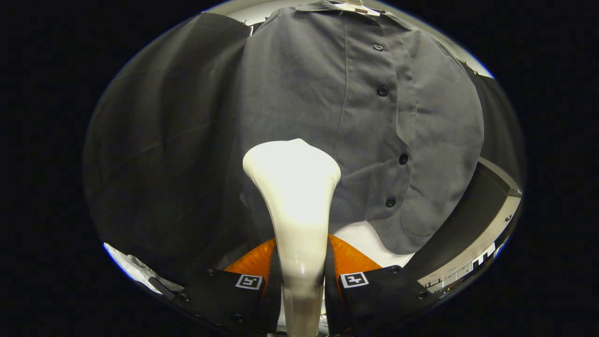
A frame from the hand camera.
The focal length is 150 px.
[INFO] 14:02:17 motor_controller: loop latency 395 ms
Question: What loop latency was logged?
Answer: The logged loop latency was 395 ms.

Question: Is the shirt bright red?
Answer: No, it's dark grey.

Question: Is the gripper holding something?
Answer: Yes, it is holding a glossy white object.

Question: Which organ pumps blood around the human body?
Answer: The heart pumps blood around the human body.

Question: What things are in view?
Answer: A dark grey buttoned shirt, a glossy white handheld tool, and black and orange gripper fingers with square markers.

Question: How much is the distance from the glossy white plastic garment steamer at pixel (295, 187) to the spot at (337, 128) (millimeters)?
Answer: 117

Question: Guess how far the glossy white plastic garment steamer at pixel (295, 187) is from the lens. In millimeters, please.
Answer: 126

